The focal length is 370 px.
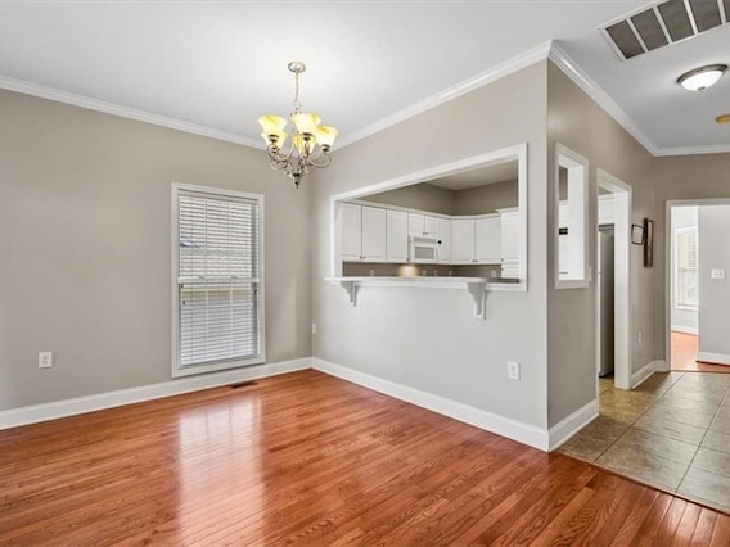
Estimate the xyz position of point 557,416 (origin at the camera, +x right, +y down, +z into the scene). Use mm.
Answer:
(1422, 1065, 2800)

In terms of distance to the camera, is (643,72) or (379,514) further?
(643,72)

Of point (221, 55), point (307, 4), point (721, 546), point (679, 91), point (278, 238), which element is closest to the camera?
point (721, 546)

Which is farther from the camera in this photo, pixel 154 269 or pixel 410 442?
pixel 154 269

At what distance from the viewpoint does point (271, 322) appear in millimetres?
4620

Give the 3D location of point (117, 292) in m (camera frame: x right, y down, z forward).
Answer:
(-2.40, 0.18, 3.55)

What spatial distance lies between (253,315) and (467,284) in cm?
264

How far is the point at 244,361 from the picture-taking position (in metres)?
4.40

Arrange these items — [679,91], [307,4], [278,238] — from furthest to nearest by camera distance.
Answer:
[278,238]
[679,91]
[307,4]

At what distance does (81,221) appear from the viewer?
3.36m

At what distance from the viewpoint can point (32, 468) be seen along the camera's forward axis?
241 cm

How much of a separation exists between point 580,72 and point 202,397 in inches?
178

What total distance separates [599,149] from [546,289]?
5.46 ft

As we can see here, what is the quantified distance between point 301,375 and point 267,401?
939 mm

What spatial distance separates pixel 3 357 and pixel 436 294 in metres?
3.71

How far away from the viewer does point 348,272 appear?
520cm

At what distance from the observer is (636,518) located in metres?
1.98

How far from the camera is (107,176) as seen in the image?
3.49 metres

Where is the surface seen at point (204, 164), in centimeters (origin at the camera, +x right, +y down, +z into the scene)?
(-179, -121, 411)

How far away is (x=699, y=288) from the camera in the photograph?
569cm

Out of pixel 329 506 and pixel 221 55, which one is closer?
pixel 329 506

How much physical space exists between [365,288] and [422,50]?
7.88 feet

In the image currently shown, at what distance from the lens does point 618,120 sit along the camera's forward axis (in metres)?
3.81
